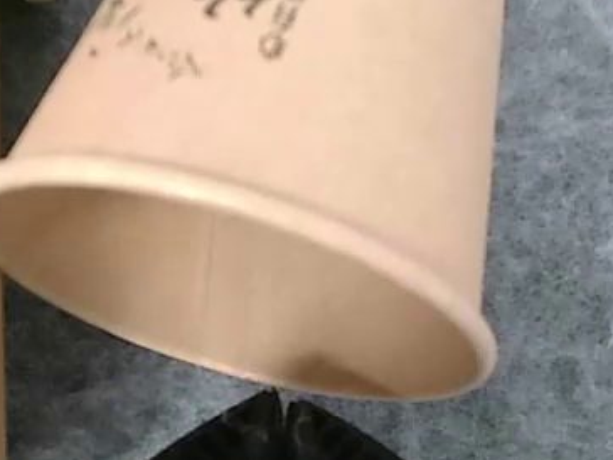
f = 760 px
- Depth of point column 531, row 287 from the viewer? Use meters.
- 0.148 m
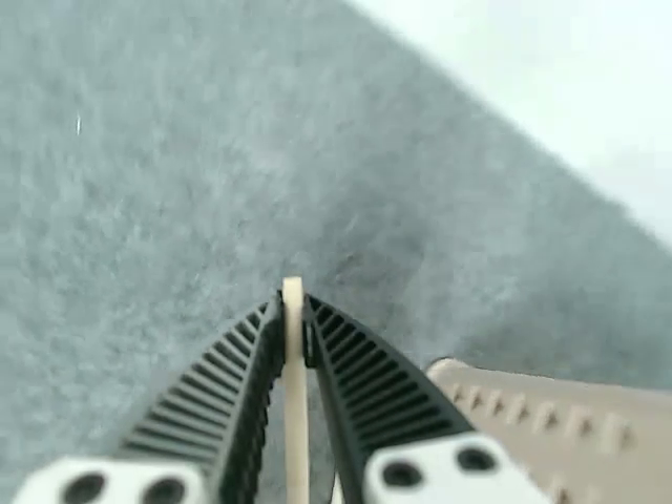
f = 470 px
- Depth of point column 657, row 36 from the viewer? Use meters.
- 0.241 m
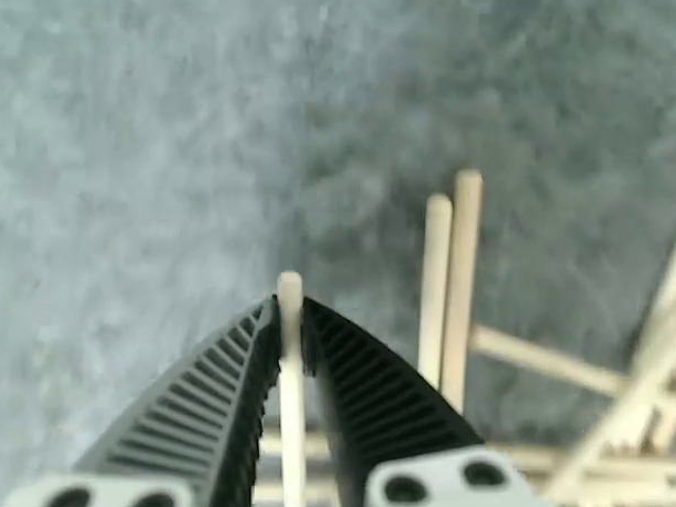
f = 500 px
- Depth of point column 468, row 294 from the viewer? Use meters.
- 0.138 m
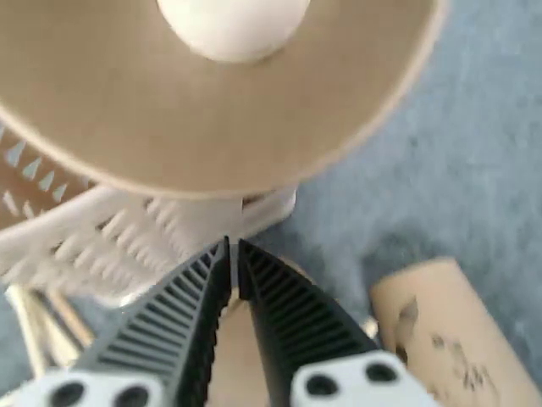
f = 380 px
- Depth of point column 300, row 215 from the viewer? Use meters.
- 0.233 m
